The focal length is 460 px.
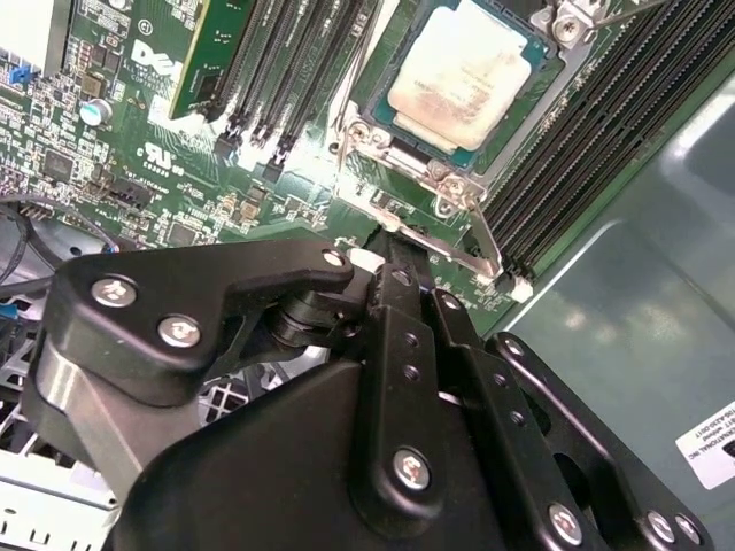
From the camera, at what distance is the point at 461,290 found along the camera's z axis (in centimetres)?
23.2

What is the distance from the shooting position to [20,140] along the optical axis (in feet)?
0.626

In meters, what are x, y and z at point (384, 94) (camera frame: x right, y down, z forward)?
(0.007, -0.068, 0.174)

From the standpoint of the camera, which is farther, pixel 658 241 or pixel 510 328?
pixel 510 328

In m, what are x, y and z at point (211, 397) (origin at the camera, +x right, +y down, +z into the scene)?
(-0.080, 0.065, 0.238)

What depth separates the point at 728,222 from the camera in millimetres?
152

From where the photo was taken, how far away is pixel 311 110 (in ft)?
0.594

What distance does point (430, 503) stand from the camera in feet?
0.195

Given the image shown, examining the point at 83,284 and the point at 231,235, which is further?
the point at 231,235

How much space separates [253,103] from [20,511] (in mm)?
208

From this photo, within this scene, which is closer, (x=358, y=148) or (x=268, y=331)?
(x=268, y=331)

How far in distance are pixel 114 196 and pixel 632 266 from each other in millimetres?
223

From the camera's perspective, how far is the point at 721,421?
128 mm

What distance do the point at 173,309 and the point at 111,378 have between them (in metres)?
0.013

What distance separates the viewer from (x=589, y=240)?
20.8cm

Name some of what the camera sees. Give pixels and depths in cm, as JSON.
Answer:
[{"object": "cpu cover", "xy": [427, 164], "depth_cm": 19.0}]

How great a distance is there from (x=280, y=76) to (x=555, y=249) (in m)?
0.144

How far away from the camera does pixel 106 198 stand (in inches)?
8.04
